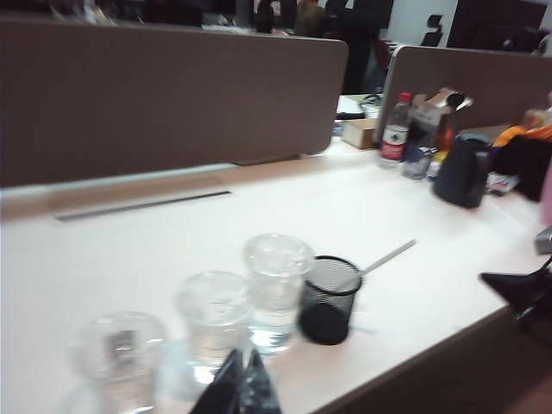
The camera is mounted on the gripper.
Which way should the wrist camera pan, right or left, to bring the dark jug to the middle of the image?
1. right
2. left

1

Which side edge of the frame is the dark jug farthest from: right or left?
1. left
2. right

1

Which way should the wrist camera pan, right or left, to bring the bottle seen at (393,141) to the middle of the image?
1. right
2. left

1

